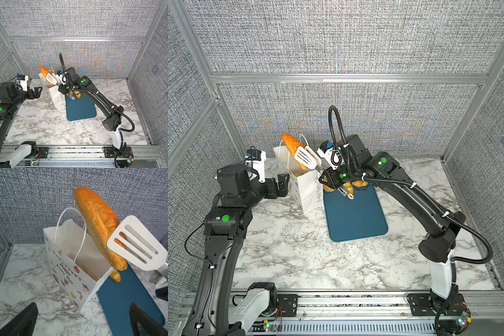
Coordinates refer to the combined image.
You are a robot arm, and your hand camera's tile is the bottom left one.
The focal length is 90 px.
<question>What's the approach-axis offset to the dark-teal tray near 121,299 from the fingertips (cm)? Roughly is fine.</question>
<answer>25 cm</answer>
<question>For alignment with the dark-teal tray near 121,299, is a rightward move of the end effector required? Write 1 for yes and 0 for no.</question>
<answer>1</answer>
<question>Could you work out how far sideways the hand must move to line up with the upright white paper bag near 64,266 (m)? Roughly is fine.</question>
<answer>left: 0.05 m</answer>
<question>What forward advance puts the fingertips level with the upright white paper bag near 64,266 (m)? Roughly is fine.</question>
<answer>0.18 m</answer>
